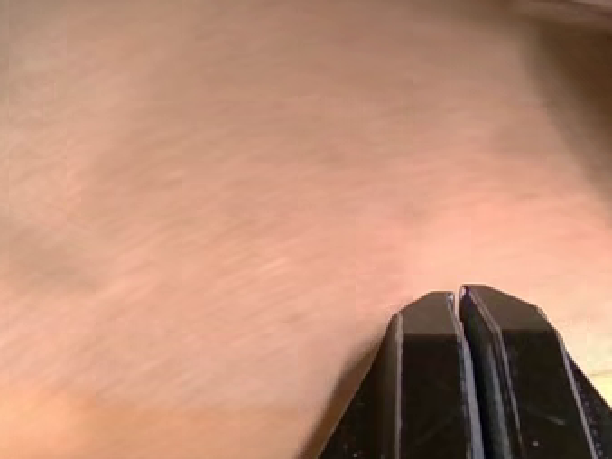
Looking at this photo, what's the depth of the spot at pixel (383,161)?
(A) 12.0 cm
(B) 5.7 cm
(A) 12.0 cm
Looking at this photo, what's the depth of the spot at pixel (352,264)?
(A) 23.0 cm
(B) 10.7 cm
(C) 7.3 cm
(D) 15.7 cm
(B) 10.7 cm
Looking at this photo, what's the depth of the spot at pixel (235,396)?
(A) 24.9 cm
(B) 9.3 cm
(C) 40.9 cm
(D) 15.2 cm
(B) 9.3 cm
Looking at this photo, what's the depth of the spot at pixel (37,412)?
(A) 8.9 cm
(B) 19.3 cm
(A) 8.9 cm
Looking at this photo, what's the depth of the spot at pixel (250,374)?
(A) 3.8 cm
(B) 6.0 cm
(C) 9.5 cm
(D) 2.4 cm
(C) 9.5 cm
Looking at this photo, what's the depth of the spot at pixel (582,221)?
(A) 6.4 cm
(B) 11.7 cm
(B) 11.7 cm
